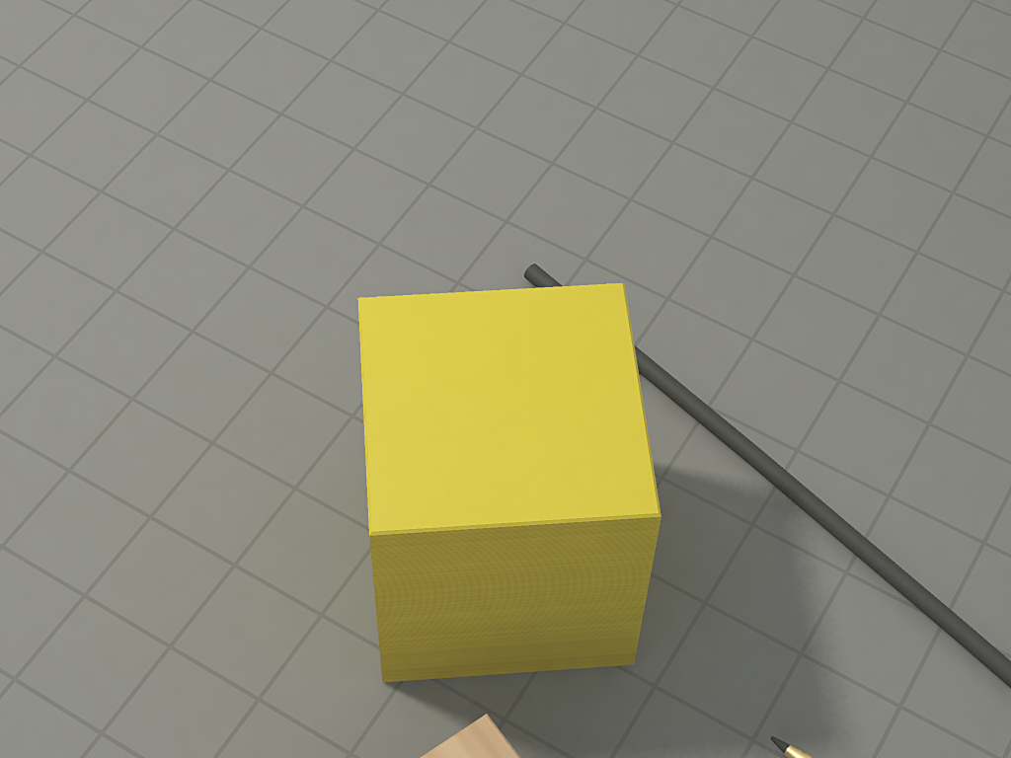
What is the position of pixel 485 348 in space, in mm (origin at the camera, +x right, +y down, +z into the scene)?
(-4, -6, 355)

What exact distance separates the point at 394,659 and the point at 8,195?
0.176 metres

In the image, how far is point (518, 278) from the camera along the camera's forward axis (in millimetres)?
450

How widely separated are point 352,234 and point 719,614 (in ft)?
0.463

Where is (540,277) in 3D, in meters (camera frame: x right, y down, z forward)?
(0.009, -0.026, 0.444)

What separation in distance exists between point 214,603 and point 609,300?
115mm

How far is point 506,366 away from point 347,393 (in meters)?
0.086

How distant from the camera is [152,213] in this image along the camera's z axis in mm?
460

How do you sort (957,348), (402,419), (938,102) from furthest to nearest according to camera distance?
1. (938,102)
2. (957,348)
3. (402,419)

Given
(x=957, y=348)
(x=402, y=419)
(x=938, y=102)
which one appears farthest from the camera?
(x=938, y=102)

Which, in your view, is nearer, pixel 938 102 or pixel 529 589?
pixel 529 589

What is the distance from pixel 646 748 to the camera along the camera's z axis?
377 millimetres

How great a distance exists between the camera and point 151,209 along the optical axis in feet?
1.510

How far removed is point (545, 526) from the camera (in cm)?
33.3

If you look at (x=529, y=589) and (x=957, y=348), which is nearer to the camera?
(x=529, y=589)

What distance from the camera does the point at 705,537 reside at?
40.7 cm

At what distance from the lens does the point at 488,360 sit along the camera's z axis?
0.353 m

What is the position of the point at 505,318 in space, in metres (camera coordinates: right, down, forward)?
(0.000, -0.013, 0.359)

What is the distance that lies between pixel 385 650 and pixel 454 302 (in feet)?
0.249

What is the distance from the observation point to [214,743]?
1.233ft

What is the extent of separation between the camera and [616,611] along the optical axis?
1.198ft

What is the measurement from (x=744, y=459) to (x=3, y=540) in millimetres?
175

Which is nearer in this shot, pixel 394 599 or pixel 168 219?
pixel 394 599
